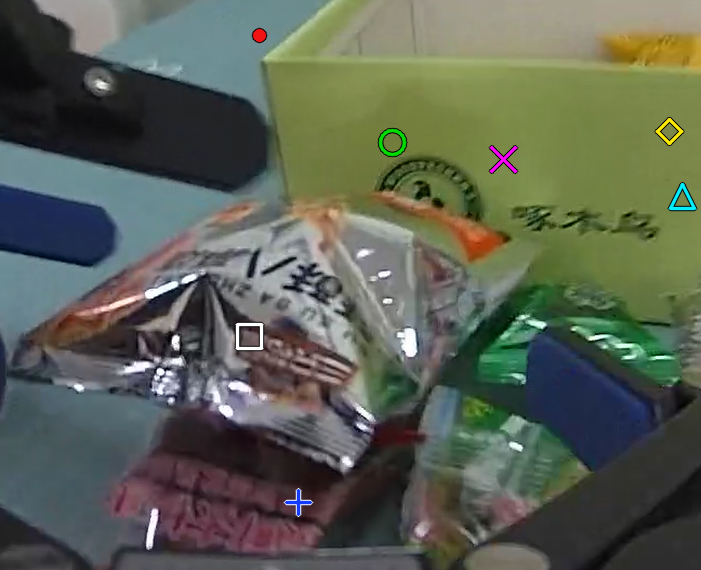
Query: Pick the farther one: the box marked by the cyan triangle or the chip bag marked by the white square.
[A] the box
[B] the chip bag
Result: A
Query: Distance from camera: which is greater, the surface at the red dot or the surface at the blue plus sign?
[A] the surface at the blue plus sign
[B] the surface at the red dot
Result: B
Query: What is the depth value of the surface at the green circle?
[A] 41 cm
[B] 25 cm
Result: B
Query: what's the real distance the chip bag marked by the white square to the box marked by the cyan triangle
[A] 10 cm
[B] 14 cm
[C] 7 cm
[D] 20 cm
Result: B
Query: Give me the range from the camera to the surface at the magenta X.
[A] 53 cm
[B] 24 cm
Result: B
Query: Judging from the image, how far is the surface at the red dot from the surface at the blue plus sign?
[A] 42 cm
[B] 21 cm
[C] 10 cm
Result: A
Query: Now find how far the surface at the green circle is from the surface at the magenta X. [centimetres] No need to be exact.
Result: 4 cm.
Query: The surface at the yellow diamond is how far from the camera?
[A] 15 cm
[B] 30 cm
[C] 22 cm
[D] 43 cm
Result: C
